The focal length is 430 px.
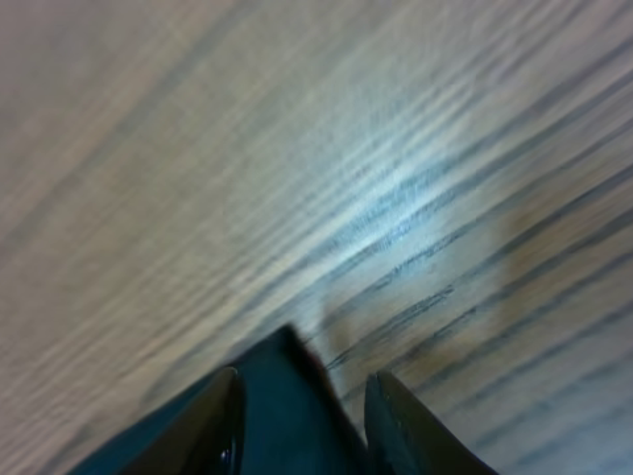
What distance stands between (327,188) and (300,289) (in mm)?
34

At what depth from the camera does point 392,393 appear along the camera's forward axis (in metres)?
0.078

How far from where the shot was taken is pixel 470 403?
122 mm

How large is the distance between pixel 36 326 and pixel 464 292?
0.567ft

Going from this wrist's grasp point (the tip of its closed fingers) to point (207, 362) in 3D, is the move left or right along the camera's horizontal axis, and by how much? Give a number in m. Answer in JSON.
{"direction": "left", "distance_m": 0.036}

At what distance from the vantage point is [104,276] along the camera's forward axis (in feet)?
0.541

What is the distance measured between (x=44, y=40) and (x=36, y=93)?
0.022 meters

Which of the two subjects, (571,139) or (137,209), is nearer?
(571,139)

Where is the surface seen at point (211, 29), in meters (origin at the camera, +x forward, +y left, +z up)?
(0.145, 0.036, 0.072)

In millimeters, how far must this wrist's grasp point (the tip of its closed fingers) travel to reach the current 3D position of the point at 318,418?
50

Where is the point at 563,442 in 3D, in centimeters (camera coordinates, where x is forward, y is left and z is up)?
(11.5, -6.6, -5.5)

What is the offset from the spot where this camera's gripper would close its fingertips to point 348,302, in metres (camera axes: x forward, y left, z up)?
(0.038, -0.013, 0.014)

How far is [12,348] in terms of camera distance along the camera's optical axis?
184mm

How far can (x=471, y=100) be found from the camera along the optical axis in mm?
119

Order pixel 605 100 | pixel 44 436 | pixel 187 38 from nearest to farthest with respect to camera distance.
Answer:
pixel 605 100 < pixel 187 38 < pixel 44 436

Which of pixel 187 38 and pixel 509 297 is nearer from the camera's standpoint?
pixel 509 297

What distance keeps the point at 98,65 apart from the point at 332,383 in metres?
0.147

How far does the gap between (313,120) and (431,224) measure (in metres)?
0.049

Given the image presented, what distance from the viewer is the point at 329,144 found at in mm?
133

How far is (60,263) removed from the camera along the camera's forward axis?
17.2 centimetres

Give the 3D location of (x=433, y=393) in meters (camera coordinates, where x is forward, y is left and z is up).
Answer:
(0.125, -0.034, -0.046)

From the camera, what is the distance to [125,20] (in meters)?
0.157

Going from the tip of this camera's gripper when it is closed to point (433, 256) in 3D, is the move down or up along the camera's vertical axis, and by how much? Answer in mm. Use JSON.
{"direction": "up", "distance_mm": 29}

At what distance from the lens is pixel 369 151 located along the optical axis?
0.424 feet

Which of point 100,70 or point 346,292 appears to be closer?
point 346,292

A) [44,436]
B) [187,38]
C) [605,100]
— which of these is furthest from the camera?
[44,436]
